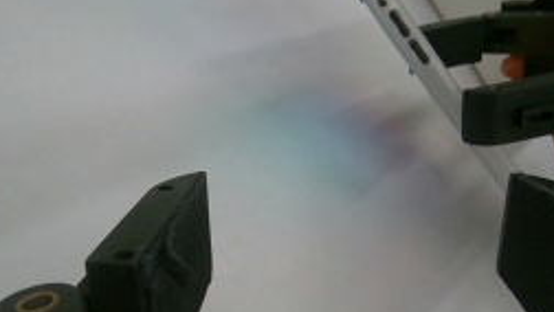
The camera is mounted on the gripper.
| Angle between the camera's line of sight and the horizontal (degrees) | 50 |
